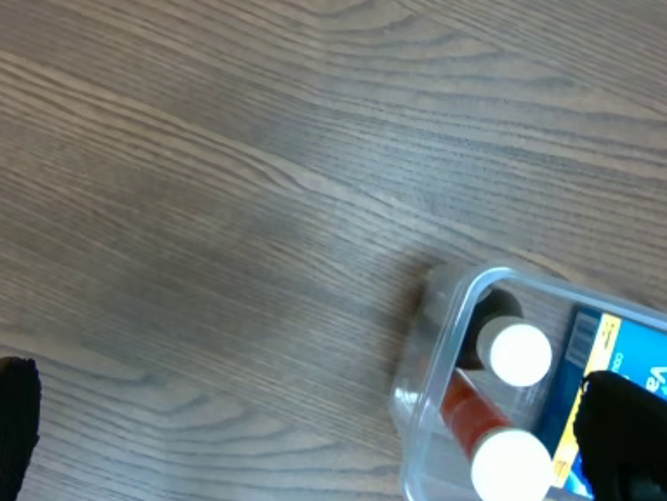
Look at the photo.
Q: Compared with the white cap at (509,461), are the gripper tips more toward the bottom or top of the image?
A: The gripper tips are nearer the top of the image than the white cap at (509,461).
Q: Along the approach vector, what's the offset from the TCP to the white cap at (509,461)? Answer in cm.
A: 9.2 cm.
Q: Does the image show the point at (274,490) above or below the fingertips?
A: In the image, the point at (274,490) is below the fingertips.
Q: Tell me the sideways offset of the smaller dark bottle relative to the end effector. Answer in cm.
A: Around 9.3 cm right.
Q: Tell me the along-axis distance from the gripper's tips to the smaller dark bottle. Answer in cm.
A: Still 13.2 cm.
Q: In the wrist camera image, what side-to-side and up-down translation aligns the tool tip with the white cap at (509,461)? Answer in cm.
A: Shift it 8.7 cm right and 13.5 cm down.
